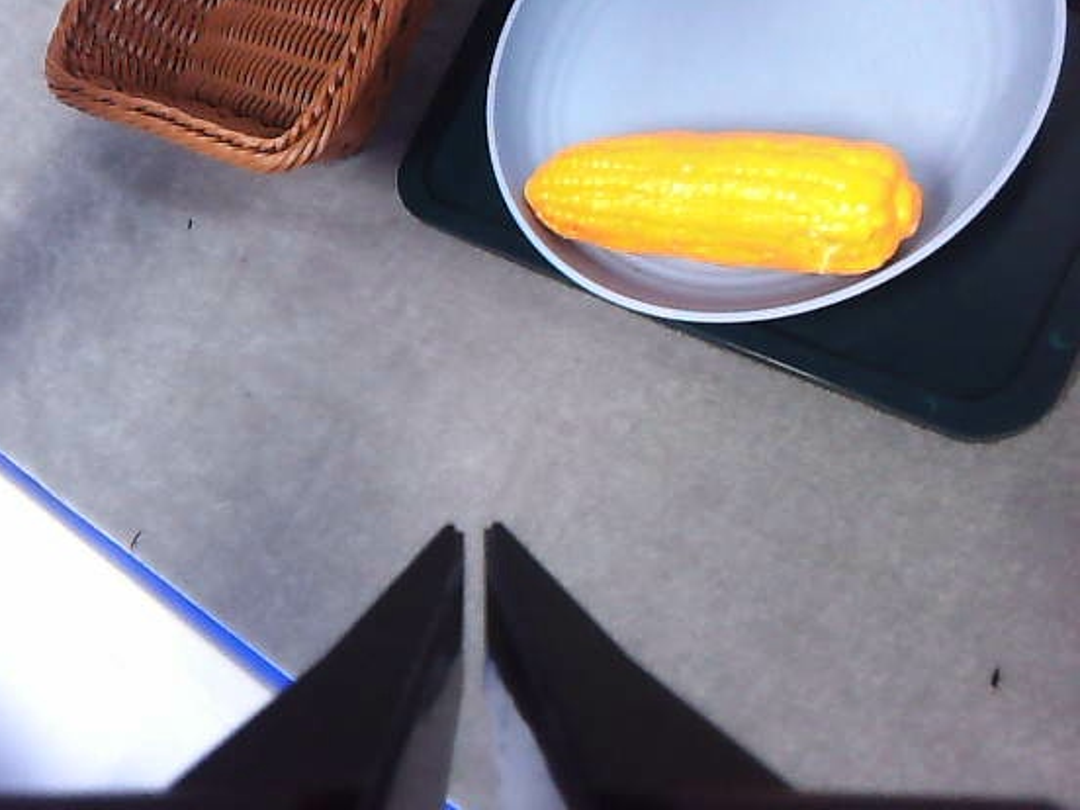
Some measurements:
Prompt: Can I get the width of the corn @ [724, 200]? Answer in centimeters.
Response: Approx. 4.6 centimeters

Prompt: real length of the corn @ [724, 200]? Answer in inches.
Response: Approx. 5.3 inches

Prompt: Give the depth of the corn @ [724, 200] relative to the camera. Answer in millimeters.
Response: Approx. 289 millimeters

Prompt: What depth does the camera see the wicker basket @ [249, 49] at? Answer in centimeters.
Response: Approx. 45.0 centimeters

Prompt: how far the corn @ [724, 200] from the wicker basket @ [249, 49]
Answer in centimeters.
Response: Approx. 27.3 centimeters

